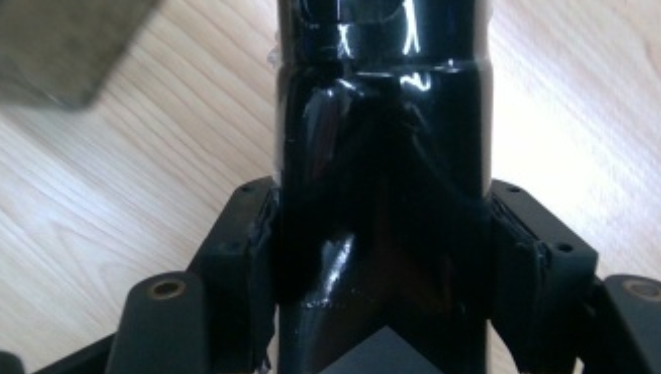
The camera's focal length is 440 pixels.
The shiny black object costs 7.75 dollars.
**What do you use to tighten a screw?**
A screwdriver

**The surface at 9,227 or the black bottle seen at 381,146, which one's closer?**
The black bottle seen at 381,146

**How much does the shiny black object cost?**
The shiny black object costs 7.75 dollars.

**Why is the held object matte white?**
It isn't matte white; the object between the fingers is glossy and black.

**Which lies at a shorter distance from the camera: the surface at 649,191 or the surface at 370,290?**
The surface at 370,290

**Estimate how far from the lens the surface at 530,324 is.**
73 millimetres

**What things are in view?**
A shiny black object, dark gripper fingers, a wood-grain surface and a blurry brownish item in the corner are in view.

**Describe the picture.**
A gripper's dark fingers are on either side of a glossy black object above a light wood-grain surface, with a blurry brownish item at the upper left.

